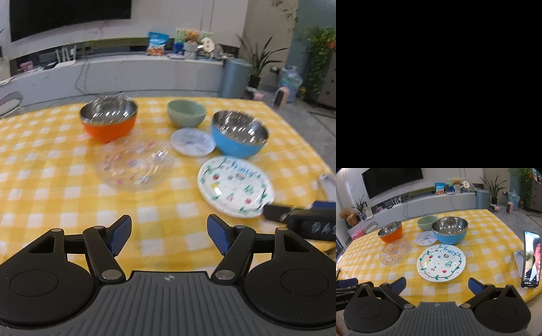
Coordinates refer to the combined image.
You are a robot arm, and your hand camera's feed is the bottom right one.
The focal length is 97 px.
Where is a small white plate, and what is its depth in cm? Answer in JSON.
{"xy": [426, 238], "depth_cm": 38.8}
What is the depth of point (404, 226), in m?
0.52
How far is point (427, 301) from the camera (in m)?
0.21
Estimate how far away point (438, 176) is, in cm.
132.0
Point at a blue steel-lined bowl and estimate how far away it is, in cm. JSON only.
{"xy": [450, 230], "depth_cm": 34.3}
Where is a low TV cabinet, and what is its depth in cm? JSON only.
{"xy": [426, 203], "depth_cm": 147.7}
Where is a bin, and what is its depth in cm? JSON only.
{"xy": [483, 199], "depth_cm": 123.4}
